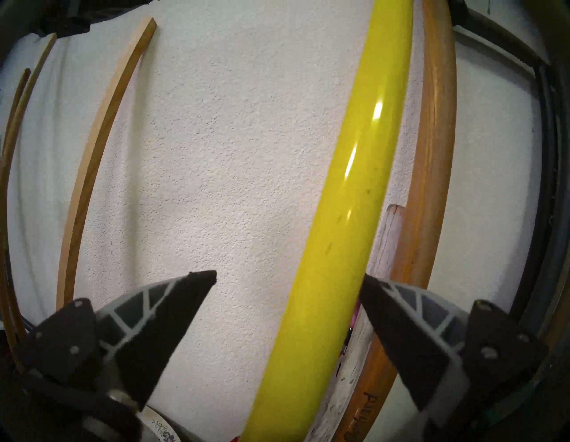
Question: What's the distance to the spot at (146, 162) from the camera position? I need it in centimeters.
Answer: 29.5

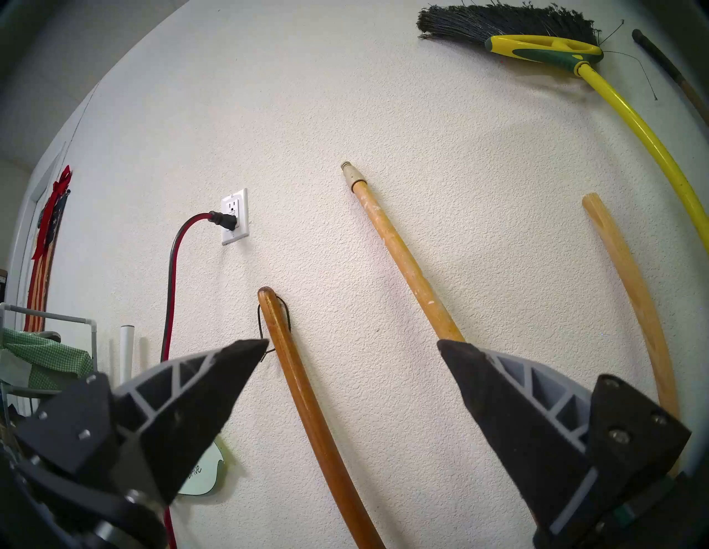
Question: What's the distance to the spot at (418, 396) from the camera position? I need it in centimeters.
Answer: 36.2

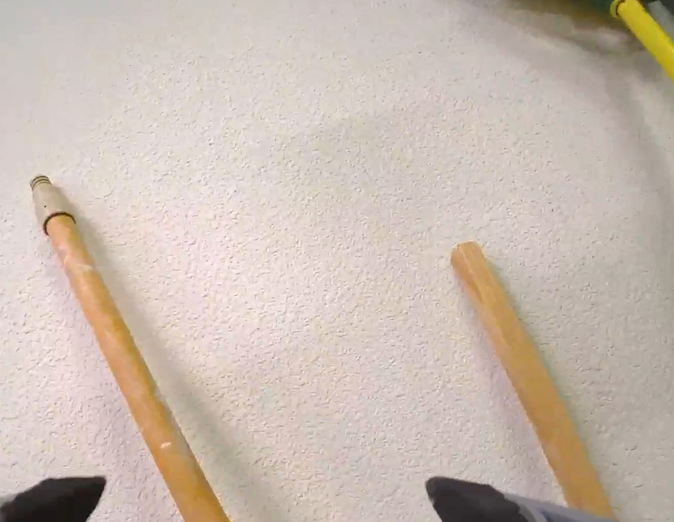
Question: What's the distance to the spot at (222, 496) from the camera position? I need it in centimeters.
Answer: 35.8

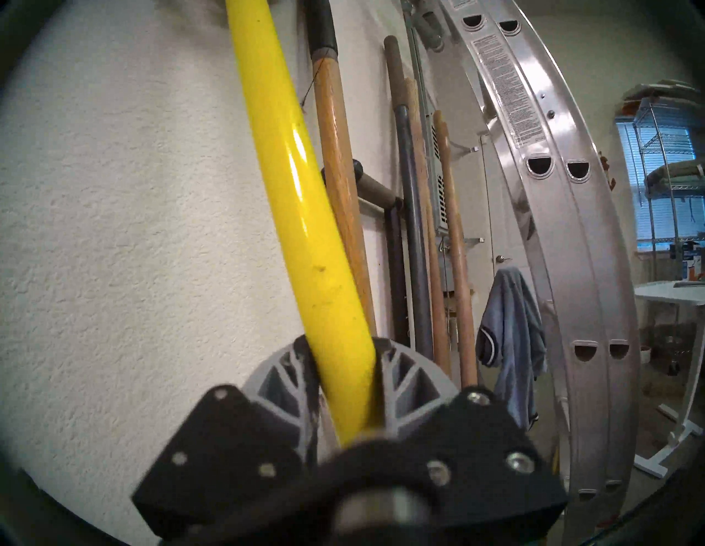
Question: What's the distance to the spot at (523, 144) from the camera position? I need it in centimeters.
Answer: 39.0

